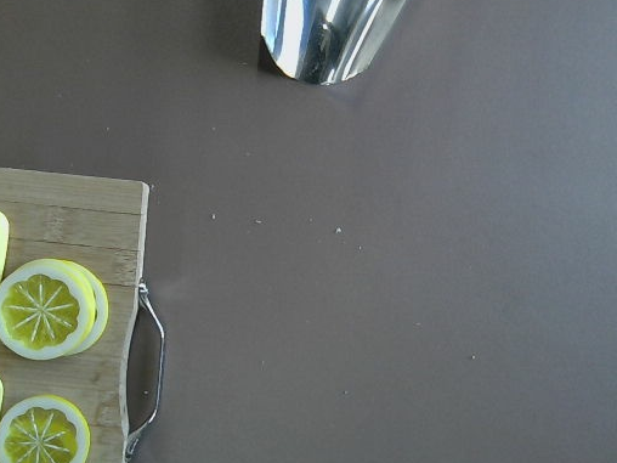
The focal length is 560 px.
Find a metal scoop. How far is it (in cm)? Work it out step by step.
Pixel: (326, 29)
Edge pixels: (261, 33), (388, 33)
Size in the image = 388 - 261 = 127 px
Real size ≈ 7.6 cm
Depth = focal length * real size / size in the image = 560 * 7.6 / 127 = 33.5 cm
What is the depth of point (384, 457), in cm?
37.1
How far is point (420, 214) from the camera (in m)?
0.361
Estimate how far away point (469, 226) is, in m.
0.361
